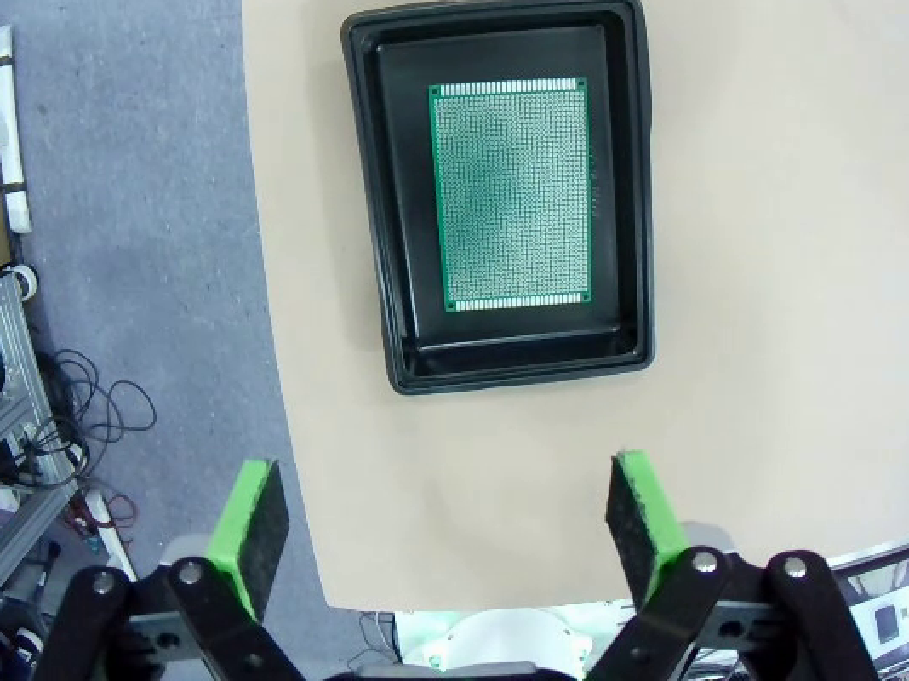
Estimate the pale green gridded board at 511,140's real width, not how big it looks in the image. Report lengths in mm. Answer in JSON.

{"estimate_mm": 79}

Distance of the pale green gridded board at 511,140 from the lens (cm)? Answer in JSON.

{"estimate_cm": 30.2}

